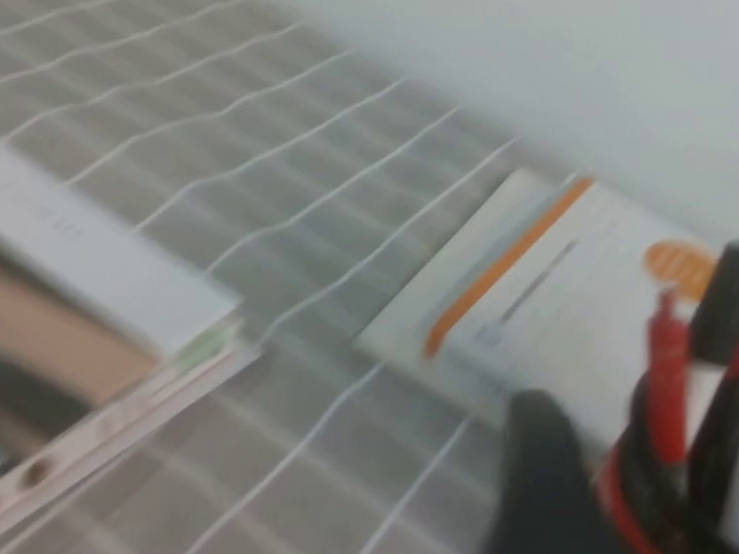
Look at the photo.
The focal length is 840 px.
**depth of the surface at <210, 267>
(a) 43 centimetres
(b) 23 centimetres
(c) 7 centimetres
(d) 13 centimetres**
a

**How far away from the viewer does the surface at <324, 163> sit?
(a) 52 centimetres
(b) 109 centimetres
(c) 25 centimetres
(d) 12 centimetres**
a

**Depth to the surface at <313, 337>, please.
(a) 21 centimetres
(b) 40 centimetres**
b

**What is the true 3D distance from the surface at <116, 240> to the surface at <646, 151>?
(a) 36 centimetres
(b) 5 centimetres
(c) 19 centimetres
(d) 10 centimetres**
a

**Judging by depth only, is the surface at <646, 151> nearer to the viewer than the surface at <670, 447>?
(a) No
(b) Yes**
a

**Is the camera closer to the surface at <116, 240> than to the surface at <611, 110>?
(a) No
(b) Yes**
b

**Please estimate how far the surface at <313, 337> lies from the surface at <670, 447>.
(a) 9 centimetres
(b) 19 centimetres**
b

